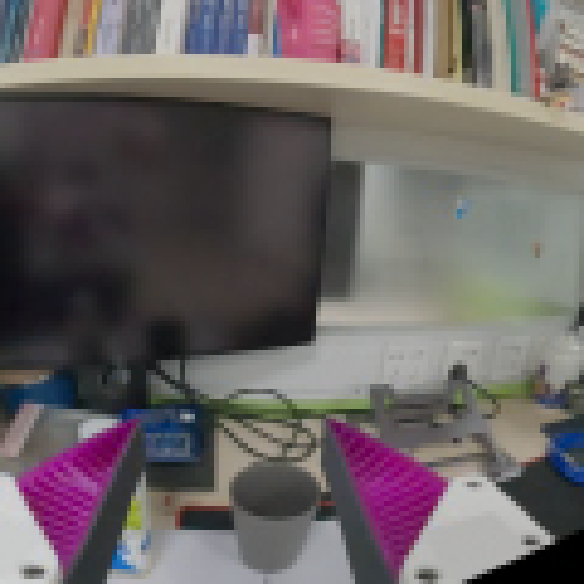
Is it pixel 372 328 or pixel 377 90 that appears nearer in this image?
pixel 377 90

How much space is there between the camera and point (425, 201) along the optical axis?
2.146 feet

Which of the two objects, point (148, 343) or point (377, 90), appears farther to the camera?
point (148, 343)

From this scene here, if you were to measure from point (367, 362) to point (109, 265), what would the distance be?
0.436 m

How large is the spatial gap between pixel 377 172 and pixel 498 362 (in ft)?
1.395

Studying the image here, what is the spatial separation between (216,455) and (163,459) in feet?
0.297

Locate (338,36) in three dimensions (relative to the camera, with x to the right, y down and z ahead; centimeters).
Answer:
(6.5, -30.0, 43.9)

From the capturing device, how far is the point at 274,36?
0.444m

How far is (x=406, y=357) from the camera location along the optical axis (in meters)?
0.701

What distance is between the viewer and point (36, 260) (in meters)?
0.409

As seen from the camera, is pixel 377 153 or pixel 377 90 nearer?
pixel 377 90

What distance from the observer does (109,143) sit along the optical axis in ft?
1.350

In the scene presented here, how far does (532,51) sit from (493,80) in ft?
0.236

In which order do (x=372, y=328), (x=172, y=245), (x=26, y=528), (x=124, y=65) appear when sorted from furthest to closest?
(x=372, y=328)
(x=172, y=245)
(x=124, y=65)
(x=26, y=528)

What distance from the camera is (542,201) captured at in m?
0.688

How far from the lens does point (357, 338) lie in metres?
0.677

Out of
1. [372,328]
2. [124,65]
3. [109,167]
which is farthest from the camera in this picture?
[372,328]

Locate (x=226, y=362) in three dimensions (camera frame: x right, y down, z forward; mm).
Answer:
(-101, 112, 659)

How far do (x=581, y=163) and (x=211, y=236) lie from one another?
0.716 m

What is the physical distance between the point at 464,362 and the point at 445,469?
229 mm

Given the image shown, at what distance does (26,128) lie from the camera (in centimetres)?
36.1

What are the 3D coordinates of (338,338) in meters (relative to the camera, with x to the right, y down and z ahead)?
(0.074, 0.074, 0.673)

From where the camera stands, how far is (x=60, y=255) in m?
0.422
